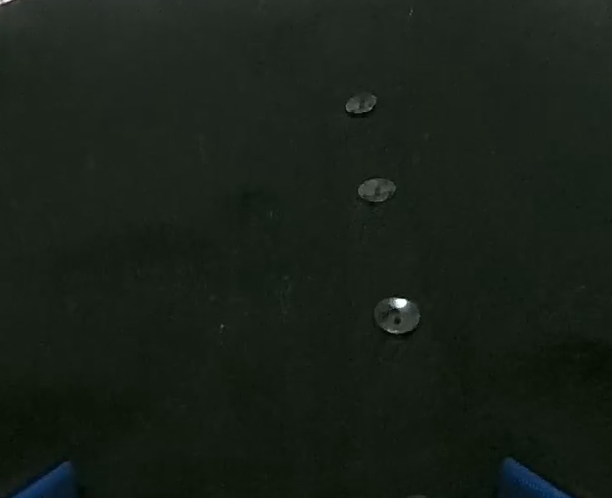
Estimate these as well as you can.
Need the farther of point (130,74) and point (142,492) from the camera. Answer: point (130,74)
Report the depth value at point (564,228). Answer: 20.5 cm
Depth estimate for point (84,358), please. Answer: 17.2 cm
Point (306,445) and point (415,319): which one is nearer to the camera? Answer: point (306,445)
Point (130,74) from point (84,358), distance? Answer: 15.2 cm
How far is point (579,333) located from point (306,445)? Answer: 8.4 cm
